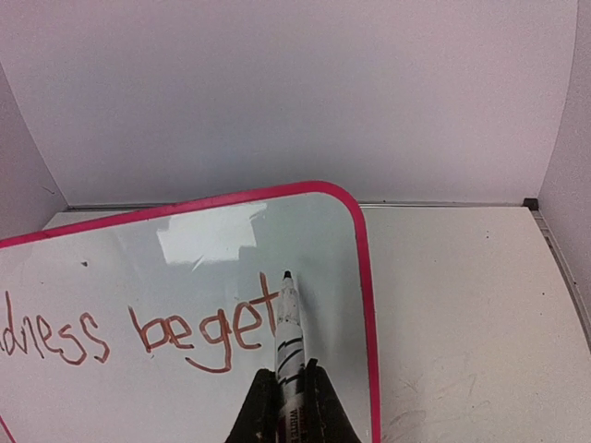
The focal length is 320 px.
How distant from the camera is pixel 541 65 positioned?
33.1 centimetres

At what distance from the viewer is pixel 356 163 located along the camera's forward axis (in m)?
0.525

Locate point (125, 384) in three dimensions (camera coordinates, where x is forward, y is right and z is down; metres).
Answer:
(0.169, -0.106, 0.105)

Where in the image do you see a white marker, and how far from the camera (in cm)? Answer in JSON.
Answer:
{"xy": [291, 323], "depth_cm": 11.0}

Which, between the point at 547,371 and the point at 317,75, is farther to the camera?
the point at 317,75

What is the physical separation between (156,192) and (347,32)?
51.0cm

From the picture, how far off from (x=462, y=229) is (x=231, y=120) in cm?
42.0

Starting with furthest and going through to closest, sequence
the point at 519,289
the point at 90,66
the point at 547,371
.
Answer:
the point at 90,66 → the point at 519,289 → the point at 547,371

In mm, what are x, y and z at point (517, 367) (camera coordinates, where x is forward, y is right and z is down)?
(268, 258, 164)

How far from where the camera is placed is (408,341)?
331mm

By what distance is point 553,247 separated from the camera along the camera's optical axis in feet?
1.248

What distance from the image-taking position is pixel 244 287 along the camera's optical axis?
0.162 meters

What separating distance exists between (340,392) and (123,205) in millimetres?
707

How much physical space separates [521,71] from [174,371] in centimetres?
55.0

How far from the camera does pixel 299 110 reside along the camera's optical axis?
19.13 inches

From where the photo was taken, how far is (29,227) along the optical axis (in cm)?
65.7

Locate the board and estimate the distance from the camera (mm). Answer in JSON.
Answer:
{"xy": [112, 398], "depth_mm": 171}

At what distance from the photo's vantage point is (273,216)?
0.523ft

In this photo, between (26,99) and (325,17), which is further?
(26,99)
